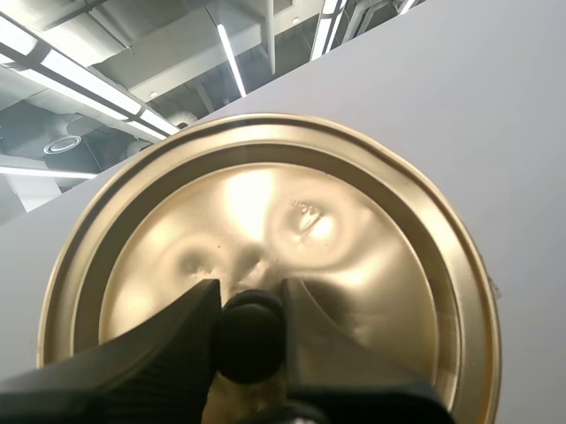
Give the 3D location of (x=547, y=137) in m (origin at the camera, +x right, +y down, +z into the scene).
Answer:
(0.251, -0.072, 0.331)

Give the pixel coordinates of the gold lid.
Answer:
[266, 222]

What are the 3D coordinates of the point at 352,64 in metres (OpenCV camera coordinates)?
(0.066, -0.153, 0.357)

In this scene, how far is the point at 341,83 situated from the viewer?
0.35 metres

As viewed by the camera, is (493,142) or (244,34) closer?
(493,142)

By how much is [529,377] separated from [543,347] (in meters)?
0.03

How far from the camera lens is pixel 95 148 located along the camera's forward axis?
1727 millimetres

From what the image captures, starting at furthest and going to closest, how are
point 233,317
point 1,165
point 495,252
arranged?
point 1,165, point 495,252, point 233,317

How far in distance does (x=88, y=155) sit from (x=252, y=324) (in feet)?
6.29

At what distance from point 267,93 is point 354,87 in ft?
0.29

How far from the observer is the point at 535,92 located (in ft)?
1.12

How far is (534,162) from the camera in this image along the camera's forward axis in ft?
1.07

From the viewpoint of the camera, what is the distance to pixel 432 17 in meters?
0.37

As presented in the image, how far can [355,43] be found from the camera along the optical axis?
0.36m

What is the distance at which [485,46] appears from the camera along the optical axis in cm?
35.7

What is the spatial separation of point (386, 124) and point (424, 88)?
5.8 cm

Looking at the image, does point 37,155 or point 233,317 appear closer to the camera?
point 233,317

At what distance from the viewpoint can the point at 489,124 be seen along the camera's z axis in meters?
0.34
